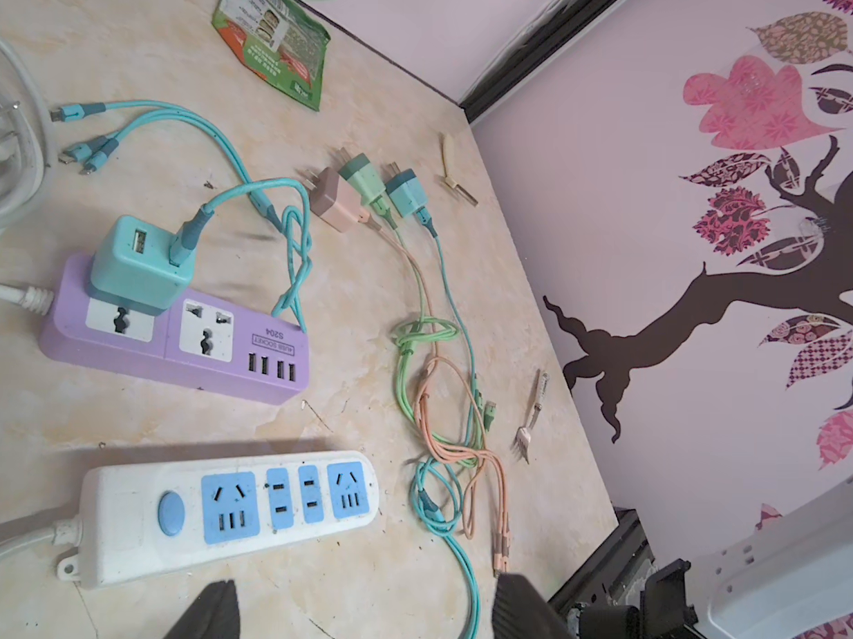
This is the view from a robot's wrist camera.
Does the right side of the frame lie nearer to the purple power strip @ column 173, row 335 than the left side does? No
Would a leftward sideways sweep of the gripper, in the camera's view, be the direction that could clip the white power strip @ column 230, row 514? Yes
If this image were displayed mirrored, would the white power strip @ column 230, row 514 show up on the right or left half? Right
